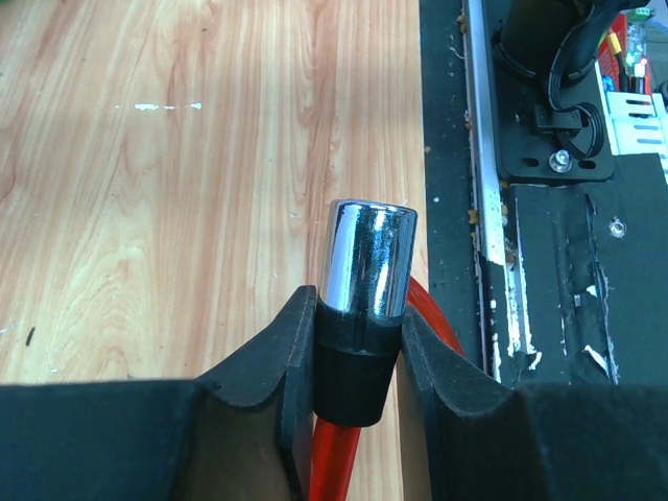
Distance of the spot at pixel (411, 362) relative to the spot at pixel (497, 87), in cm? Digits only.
24.5
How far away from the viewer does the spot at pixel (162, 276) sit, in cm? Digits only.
25.7
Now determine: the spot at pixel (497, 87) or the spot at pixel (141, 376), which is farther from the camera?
spot at pixel (497, 87)
